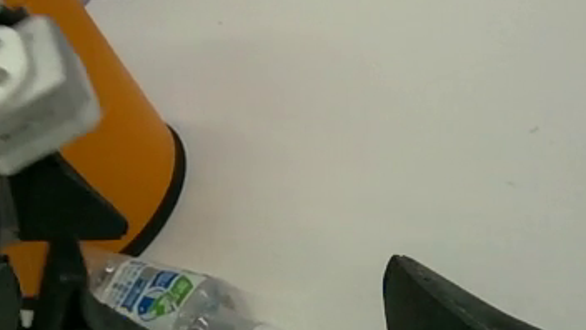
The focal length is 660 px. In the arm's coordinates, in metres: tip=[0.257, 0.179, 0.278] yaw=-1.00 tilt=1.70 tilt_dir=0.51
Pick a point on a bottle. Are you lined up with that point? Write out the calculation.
Bottle: at (185, 317)
Where the gripper would land, going straight down: below the image
Gap right in the image ≈ -0.105 m
Gap up in the image ≈ 0.151 m
Image right, in the arm's axes = (cos(yaw), sin(yaw)) = (cos(-1.00), sin(-1.00)) = (0.540, -0.841)
Image up, in the arm's axes = (-sin(yaw), cos(yaw)) = (0.841, 0.540)
Move = gap right · image right + gap up · image up = -0.105 · (0.540, -0.841) + 0.151 · (0.841, 0.540) = (0.070, 0.170) m
New position = tip + move = (0.257, 0.179) + (0.070, 0.170) = (0.327, 0.349) m
Length of the move = √(0.070² + 0.170²) = 0.184 m
Lined up (within 0.02 m)? 0.184 ≥ 0.02, so no
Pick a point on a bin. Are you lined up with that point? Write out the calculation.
Bin: at (124, 135)
Where the gripper would land, going straight down: below the image
Gap right in the image ≈ -0.149 m
Gap up in the image ≈ 0.318 m
Image right, in the arm's axes = (cos(yaw), sin(yaw)) = (cos(-1.00), sin(-1.00)) = (0.540, -0.841)
Image up, in the arm's axes = (-sin(yaw), cos(yaw)) = (0.841, 0.540)
Move = gap right · image right + gap up · image up = -0.149 · (0.540, -0.841) + 0.318 · (0.841, 0.540) = (0.187, 0.297) m
New position = tip + move = (0.257, 0.179) + (0.187, 0.297) = (0.444, 0.476) m
Length of the move = √(0.187² + 0.297²) = 0.351 m
Lined up (within 0.02 m)? 0.351 ≥ 0.02, so no
